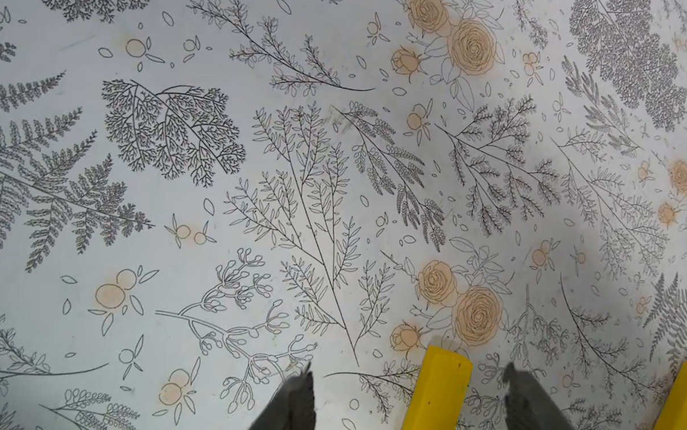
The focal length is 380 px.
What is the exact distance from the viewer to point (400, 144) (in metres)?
0.26

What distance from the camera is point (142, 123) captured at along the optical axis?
0.733 ft

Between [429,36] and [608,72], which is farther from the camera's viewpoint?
[608,72]

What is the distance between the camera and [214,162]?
232mm

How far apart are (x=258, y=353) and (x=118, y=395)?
68 mm

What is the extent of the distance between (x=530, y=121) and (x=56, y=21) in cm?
29.8

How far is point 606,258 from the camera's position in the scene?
0.30 metres

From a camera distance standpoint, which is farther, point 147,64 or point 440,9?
point 440,9

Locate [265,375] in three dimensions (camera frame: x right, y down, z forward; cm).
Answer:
(-4.2, 8.5, 24.4)

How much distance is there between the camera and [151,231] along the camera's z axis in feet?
0.75

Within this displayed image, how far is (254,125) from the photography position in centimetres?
23.6

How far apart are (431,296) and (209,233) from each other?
145 mm

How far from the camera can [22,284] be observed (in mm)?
218

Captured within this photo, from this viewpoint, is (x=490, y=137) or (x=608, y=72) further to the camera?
(x=608, y=72)

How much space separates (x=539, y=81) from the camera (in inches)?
10.93

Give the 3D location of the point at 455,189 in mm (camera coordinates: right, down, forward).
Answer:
(80, -17, 266)

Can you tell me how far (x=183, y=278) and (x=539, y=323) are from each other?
245 mm

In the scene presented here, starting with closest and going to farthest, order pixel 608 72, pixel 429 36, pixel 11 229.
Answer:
1. pixel 11 229
2. pixel 429 36
3. pixel 608 72

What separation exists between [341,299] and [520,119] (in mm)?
181

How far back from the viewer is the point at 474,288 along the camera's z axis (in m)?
0.27

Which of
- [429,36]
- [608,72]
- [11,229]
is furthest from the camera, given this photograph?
[608,72]

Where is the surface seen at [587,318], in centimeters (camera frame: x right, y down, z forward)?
(19.8, 7.8, 29.6)

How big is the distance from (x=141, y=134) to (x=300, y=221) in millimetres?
95
